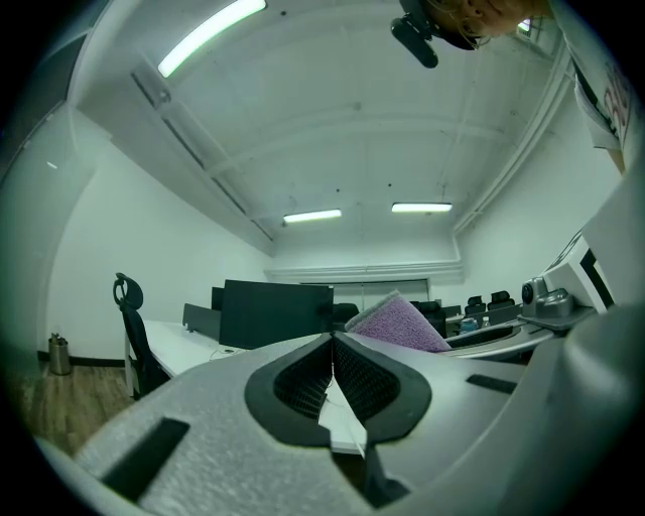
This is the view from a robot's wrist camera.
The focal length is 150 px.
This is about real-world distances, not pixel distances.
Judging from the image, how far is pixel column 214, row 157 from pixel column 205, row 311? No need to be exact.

290 cm

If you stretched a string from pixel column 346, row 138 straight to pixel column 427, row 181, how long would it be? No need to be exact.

182 cm

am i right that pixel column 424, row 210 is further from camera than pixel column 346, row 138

yes

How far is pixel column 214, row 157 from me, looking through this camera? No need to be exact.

224 cm

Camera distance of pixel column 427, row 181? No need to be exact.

255 cm

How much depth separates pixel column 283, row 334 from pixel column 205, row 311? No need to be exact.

40 cm

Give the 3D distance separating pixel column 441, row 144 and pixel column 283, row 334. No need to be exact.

325 cm

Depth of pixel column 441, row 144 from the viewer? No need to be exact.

180 cm

